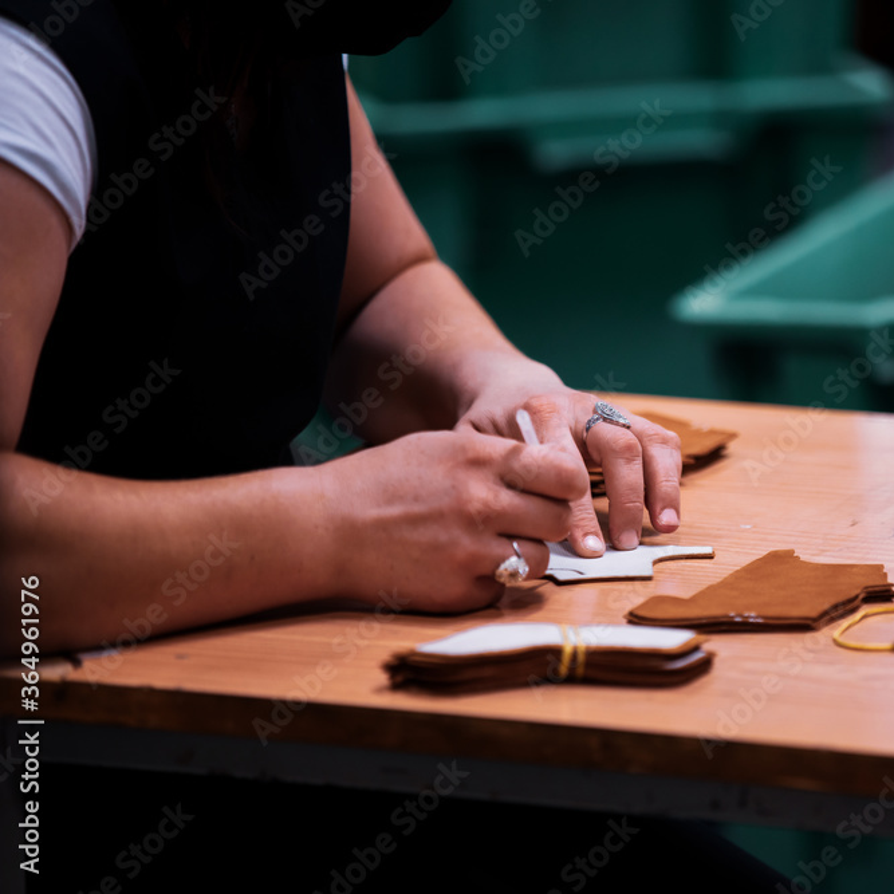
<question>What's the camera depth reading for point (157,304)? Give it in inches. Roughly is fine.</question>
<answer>41in</answer>
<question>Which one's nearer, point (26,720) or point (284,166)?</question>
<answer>point (26,720)</answer>
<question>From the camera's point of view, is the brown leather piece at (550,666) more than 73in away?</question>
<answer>no</answer>
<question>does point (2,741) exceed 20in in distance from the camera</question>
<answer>yes</answer>
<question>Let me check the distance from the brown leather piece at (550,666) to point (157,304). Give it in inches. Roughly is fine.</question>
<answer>12in</answer>
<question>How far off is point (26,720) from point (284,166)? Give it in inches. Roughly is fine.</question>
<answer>15in</answer>
